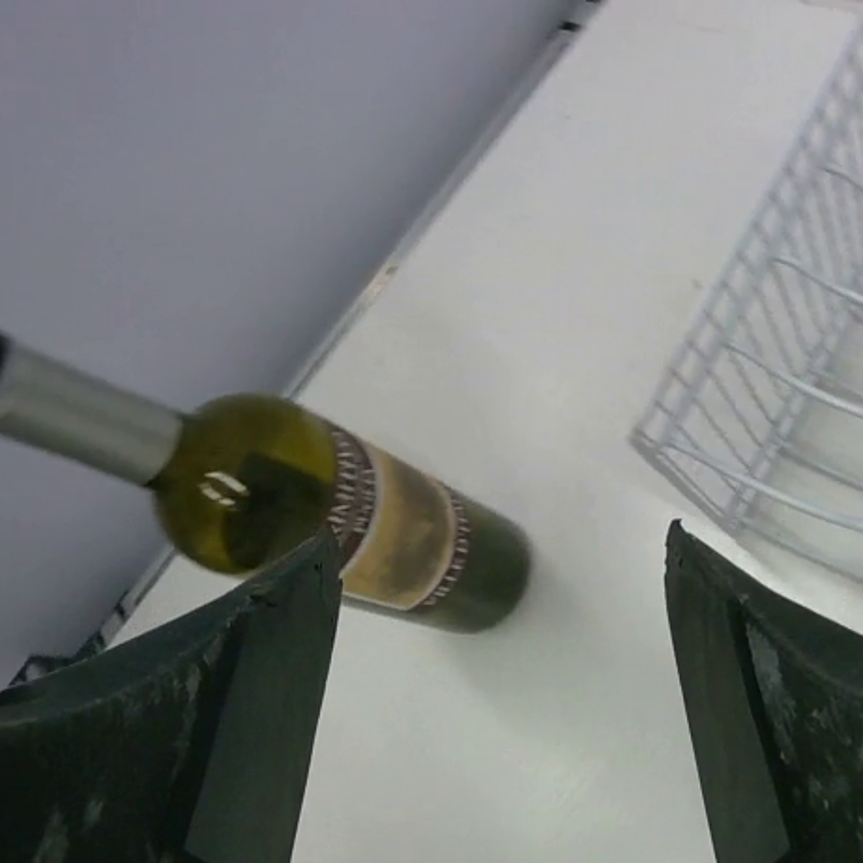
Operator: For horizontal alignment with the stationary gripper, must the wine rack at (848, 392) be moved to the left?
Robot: Yes
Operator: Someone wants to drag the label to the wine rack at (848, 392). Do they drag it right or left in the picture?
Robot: Right
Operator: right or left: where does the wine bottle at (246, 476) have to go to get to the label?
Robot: Right
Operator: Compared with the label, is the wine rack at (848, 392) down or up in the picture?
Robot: Up
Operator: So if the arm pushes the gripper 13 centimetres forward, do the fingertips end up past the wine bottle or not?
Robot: Yes
